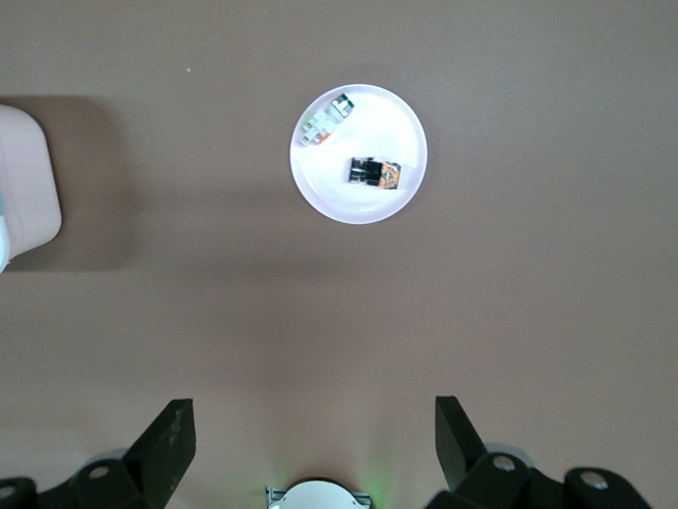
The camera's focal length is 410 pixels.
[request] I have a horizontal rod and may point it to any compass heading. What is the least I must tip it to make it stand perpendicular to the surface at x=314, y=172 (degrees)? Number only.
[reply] 70
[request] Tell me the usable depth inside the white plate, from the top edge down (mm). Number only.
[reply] 14
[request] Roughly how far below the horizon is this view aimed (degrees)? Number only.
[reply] 74
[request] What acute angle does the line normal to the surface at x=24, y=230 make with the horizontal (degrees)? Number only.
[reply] 11
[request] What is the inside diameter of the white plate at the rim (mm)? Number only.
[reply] 172
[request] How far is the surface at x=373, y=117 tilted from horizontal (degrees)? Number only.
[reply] 10
